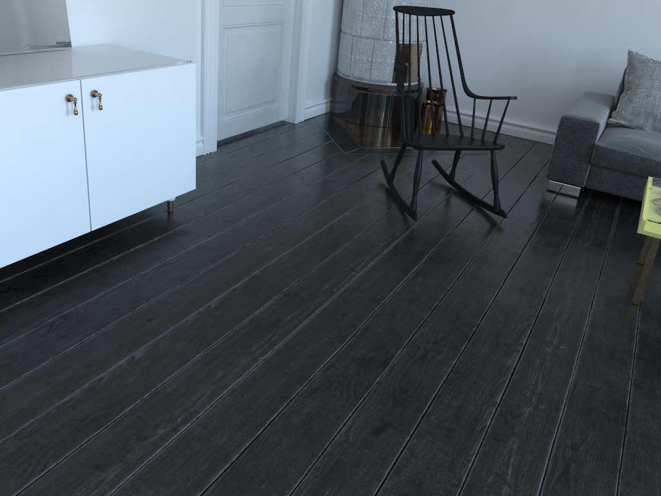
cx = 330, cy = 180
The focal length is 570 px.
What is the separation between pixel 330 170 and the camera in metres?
3.53

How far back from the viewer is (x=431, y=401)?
173cm

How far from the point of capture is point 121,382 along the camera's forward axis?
5.51 ft

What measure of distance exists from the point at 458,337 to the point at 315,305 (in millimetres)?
534

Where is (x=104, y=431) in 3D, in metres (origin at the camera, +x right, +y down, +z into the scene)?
(-0.60, 0.67, 1.51)

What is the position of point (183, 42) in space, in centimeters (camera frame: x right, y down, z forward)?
(-83, -78, 322)

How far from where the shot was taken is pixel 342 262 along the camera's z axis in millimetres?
2462

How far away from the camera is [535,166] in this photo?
157 inches

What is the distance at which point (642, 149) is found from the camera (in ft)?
10.6

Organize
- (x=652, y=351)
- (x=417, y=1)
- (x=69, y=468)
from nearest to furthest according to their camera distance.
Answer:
1. (x=69, y=468)
2. (x=652, y=351)
3. (x=417, y=1)

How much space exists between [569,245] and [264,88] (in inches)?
91.0

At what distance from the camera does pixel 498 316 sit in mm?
2182

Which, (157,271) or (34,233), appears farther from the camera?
(157,271)

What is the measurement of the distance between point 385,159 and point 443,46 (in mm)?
1495

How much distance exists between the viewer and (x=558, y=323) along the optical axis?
7.11 feet

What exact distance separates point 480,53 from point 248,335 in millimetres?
3463

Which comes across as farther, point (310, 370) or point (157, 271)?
point (157, 271)

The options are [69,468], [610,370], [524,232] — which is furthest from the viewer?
[524,232]

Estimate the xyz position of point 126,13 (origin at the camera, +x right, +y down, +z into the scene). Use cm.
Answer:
(-102, -83, 283)

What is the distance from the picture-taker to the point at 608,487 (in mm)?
1483

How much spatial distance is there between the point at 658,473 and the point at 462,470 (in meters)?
0.54

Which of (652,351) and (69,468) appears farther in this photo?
(652,351)

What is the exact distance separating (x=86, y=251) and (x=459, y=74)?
341cm
